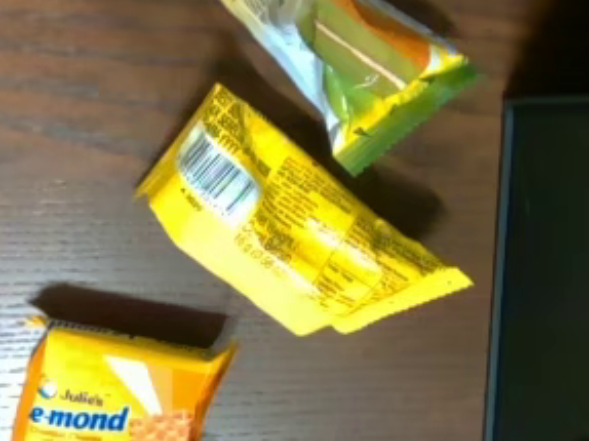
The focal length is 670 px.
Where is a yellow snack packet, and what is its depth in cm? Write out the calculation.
Position in the image: (255, 210)
Opposite edges: (172, 143), (388, 313)
Apparent span = √((388 − 172)² + (313 − 143)²) = 275 px
True span ≈ 9.4 cm
Distance from the camera = focal length × true span / apparent span = 670 × 9.4 / 275 = 22.9 cm
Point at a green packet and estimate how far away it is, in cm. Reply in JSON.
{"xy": [374, 66], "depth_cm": 20.8}
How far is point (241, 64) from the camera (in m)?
0.236
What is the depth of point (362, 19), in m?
0.200
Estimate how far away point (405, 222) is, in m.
0.255
